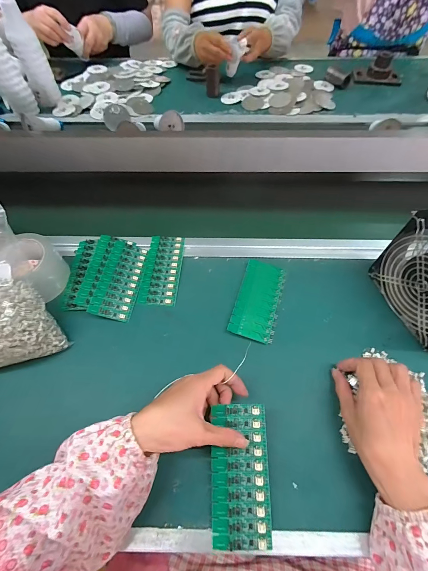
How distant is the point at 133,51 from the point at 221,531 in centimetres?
168.2

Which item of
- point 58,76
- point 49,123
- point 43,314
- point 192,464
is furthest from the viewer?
point 58,76

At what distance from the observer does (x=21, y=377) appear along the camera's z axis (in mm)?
386

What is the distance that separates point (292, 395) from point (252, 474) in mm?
112

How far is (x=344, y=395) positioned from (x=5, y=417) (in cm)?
46.8

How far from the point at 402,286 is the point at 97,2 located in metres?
1.365

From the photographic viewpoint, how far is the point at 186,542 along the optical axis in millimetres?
279

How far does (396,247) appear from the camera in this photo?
38.4cm

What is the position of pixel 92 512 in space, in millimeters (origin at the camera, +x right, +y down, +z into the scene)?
(-111, 207, 240)

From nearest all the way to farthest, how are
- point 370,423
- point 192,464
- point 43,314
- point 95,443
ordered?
point 95,443 < point 370,423 < point 192,464 < point 43,314

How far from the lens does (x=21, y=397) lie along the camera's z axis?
0.386 m

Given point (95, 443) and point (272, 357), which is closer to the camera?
point (95, 443)

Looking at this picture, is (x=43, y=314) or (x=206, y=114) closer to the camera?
(x=43, y=314)

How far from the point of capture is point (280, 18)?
2.811 feet

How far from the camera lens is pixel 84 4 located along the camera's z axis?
3.127ft

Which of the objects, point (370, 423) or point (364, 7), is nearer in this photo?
point (370, 423)

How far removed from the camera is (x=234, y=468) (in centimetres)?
29.3

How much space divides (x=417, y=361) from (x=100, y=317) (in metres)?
0.473

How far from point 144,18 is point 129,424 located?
4.527ft

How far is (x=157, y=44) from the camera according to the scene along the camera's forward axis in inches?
48.49

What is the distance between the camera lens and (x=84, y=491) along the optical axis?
233 mm

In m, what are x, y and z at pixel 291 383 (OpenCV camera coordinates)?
(0.108, 0.138, 0.368)

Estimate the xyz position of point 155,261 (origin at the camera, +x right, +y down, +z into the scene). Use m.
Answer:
(-0.102, -0.042, 0.460)
